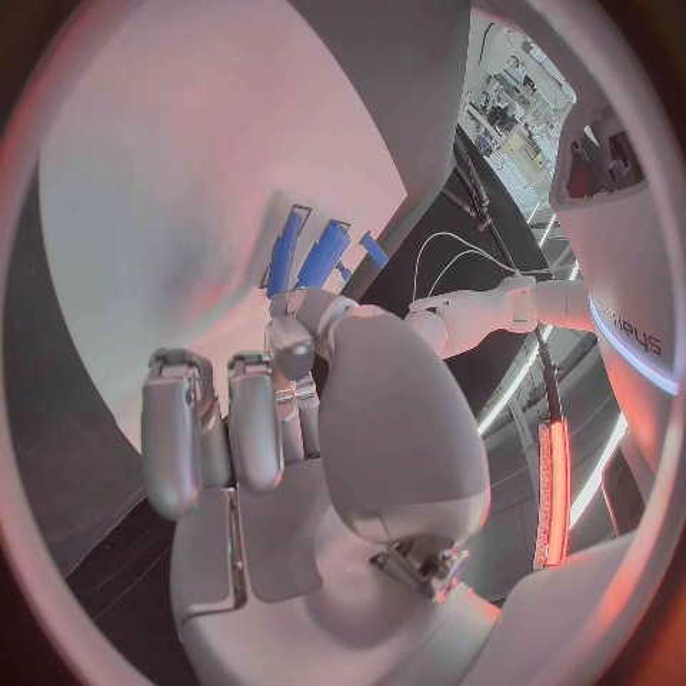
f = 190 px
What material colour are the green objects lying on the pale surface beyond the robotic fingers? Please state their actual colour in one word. Blue
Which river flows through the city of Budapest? The Danube flows through Budapest.
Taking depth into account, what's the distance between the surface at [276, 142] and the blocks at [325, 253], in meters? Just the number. 0.075
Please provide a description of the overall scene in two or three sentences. A robotic hand with jointed grey fingers occupies the foreground, viewed through a rounded, distorted wide-angle frame. Beyond it are a pale surface holding several coloured items and, to the right, a light-coloured robot body with an extended arm. A cluttered, brightly lit workspace is visible in the upper right background.
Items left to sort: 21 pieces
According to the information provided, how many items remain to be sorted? 21 pieces remain.
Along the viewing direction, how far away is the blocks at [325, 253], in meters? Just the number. 0.139
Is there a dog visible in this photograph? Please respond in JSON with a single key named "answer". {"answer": "no"}
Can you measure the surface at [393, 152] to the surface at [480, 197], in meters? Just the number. 0.612
